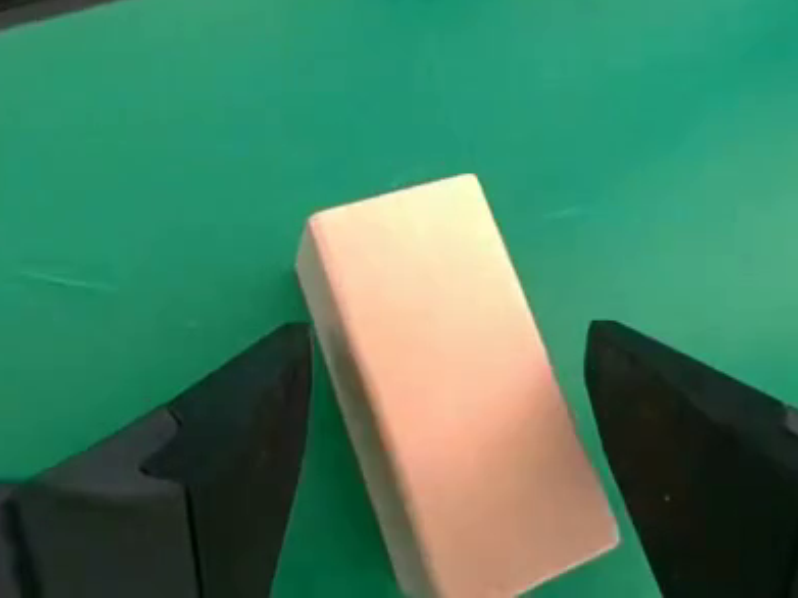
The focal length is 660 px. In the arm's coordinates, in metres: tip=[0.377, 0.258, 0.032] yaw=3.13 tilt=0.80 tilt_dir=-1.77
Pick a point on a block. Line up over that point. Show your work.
Block: at (476, 468)
Going straight down, the gripper lands at: (445, 343)
Offset right in the picture ≈ 0.002 m
Offset up in the picture ≈ -0.020 m
Picture right, in the arm's axes = (cos(yaw), sin(yaw)) = (cos(3.13), sin(3.13)) = (-1.000, 0.012)
Picture up, in the arm's axes = (-sin(yaw), cos(yaw)) = (-0.012, -1.000)
Move = offset right * picture right + offset up * picture up = 0.002 * (-1.000, 0.012) + (-0.020) * (-0.012, -1.000) = (-0.002, 0.020) m
Target = tip + move = (0.377, 0.258) + (-0.002, 0.020) = (0.375, 0.278) m
Length of the move = sqrt((-0.002)^2 + 0.020^2) = 0.02010 m
Already lined up (within 0.02 m)? 0.02010 >= 0.02, so no
